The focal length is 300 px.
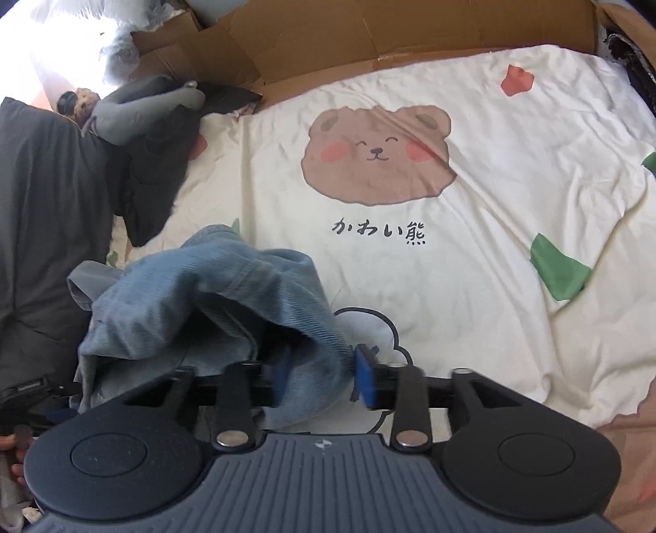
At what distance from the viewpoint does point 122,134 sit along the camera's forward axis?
17.69 inches

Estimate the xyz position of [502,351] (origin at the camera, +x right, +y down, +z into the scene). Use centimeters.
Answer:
(13.0, 5.5, 19.3)

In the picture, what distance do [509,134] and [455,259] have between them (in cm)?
16.7

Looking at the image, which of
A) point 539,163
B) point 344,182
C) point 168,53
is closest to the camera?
point 539,163

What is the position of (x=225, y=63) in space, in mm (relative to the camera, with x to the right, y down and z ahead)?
(-229, -488, 545)

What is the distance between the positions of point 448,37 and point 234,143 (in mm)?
415

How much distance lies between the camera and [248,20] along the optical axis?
0.437 meters

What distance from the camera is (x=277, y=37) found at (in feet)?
1.551

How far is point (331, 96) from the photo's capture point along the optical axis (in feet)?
1.377

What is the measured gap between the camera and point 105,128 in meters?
0.430

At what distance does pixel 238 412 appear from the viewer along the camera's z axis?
63 mm

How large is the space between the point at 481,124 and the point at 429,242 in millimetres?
166

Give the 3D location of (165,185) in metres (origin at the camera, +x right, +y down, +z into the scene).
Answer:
(-0.273, -0.156, 0.452)

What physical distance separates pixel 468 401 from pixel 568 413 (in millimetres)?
178

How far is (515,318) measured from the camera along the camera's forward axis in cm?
19.6

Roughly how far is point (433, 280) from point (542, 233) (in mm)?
108

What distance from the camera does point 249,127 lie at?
0.473 meters

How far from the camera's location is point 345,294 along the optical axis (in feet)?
0.894

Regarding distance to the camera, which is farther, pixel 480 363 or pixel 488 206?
pixel 488 206

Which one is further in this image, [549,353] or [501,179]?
[501,179]

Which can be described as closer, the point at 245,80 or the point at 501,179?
the point at 501,179

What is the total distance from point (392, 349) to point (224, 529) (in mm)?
217

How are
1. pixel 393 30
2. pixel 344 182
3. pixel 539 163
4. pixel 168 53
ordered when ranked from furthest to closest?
pixel 168 53 → pixel 393 30 → pixel 344 182 → pixel 539 163
